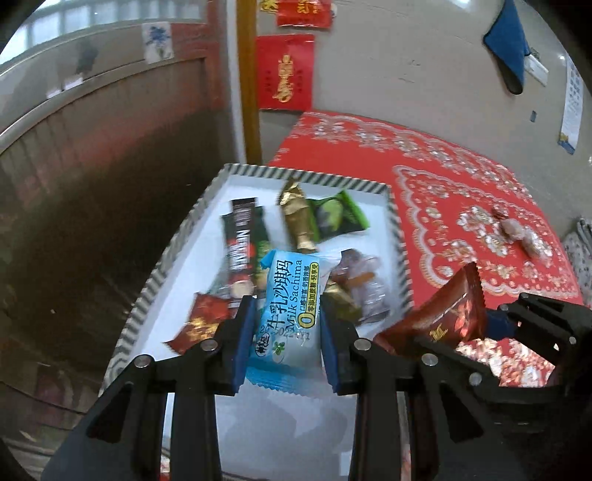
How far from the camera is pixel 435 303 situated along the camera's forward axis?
10.8 cm

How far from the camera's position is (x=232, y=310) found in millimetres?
173

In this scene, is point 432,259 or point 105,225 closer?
point 432,259

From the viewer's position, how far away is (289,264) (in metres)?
0.122

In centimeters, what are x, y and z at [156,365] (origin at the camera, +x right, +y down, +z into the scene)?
(-4.8, 4.6, 6.6)

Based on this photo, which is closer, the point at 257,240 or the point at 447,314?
the point at 447,314

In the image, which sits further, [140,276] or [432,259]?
[140,276]

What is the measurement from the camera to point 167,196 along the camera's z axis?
0.430m

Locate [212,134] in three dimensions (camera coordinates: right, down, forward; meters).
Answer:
(-0.195, -0.292, 0.545)

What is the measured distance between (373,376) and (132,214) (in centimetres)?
41.9

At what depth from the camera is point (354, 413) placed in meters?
0.136

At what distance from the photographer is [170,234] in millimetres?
470

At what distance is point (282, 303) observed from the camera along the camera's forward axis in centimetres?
10.9

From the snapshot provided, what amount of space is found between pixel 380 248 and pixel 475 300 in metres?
0.157

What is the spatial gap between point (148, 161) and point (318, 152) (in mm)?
322

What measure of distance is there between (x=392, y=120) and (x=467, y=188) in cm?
36.1

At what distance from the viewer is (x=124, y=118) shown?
0.258 metres

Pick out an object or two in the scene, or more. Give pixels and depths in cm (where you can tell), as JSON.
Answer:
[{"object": "brown panelled wall", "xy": [92, 166]}, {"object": "light blue Milk Sachima packet", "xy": [289, 307], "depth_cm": 10.8}, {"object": "red packet", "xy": [451, 315], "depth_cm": 9.6}]
